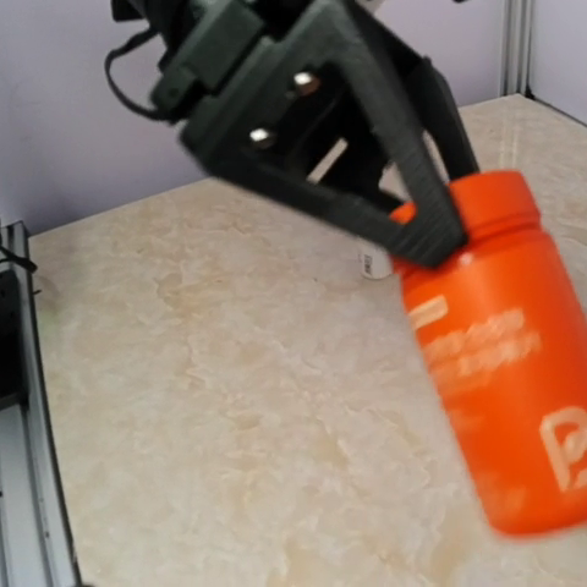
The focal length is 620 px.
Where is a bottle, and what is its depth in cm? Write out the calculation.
Pixel: (513, 361)
Endpoints: (467, 245), (578, 524)
Apparent size = sqrt((578 - 467)**2 + (524 - 245)**2) = 300 px
Real size ~ 8.4 cm
Distance from the camera = focal length * real size / apparent size = 620 * 8.4 / 300 = 17.4 cm
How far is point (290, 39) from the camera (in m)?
0.17
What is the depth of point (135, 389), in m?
0.47
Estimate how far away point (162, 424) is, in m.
0.45
